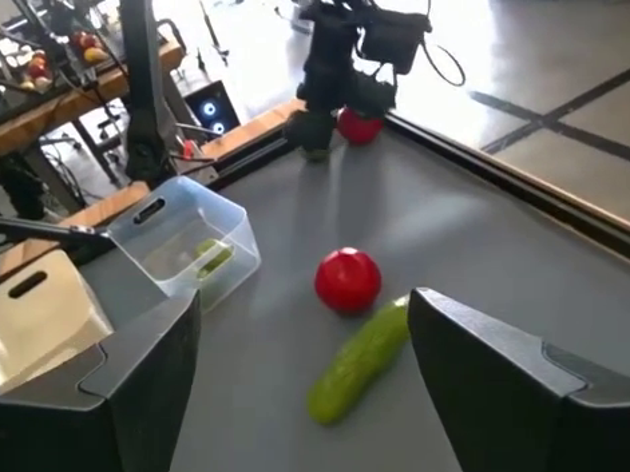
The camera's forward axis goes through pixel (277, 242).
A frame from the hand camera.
### State the position of the cucumber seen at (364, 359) relative to the fingertips of the gripper as x, y, z values in cm, with the camera axes being x right, y down, z forward.
(6.9, 8.9, 28.5)

